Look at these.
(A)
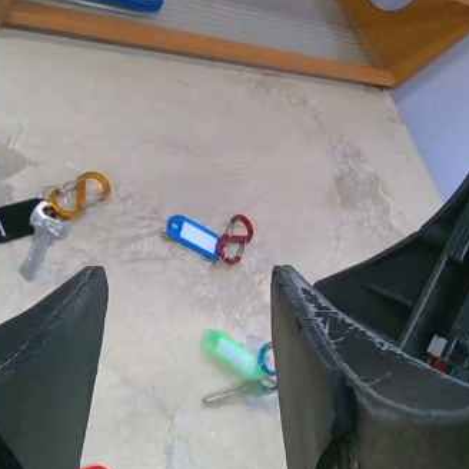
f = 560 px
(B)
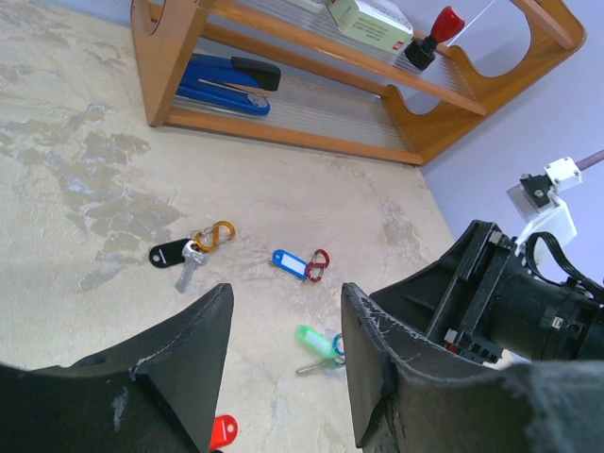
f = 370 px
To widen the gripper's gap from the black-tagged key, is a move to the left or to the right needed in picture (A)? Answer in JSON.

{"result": "right"}

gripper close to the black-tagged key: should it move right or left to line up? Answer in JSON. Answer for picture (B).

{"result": "left"}

